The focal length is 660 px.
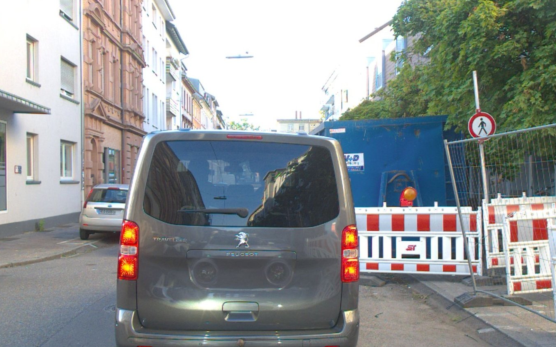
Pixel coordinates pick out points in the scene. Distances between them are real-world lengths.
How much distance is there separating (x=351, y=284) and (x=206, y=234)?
1.10 meters

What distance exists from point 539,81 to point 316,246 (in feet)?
19.1

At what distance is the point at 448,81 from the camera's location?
447 inches

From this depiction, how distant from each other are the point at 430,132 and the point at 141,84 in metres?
27.8

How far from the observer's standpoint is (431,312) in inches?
314

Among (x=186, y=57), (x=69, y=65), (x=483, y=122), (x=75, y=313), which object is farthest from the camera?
(x=186, y=57)

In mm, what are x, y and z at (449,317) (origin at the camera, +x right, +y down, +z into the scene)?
(2013, 1620, 7671)

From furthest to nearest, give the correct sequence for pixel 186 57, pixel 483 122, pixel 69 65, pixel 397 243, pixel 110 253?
pixel 186 57
pixel 69 65
pixel 110 253
pixel 397 243
pixel 483 122

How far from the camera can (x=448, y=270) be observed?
986 cm

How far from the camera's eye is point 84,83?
2613cm

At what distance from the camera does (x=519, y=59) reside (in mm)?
11373

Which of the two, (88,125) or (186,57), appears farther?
(186,57)

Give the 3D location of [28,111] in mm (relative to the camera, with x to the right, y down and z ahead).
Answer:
(-6922, -1651, 18607)

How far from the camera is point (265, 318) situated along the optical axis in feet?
15.3

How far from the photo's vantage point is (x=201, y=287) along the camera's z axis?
4659 millimetres

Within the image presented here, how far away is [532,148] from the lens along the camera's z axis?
14.3m

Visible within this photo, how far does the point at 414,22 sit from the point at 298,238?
319 inches

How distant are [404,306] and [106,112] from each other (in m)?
22.3

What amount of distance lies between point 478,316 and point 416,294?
195 centimetres

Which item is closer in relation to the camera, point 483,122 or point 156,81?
point 483,122

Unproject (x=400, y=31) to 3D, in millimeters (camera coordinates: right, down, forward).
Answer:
(2254, -2489, 12097)

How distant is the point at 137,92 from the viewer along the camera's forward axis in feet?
117

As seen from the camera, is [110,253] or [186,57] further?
[186,57]
